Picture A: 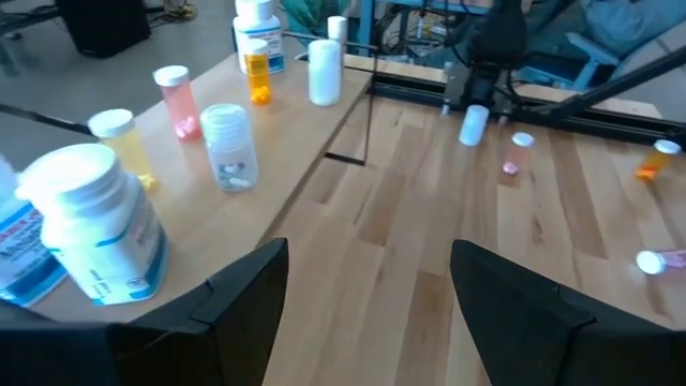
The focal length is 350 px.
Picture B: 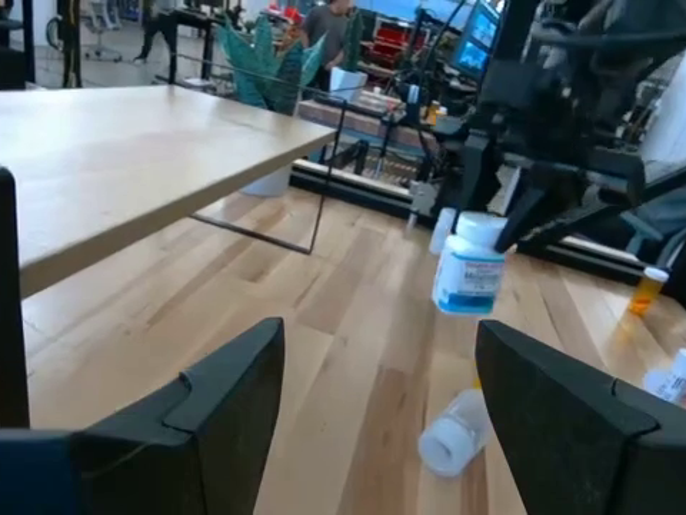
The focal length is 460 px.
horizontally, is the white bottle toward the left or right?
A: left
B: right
B
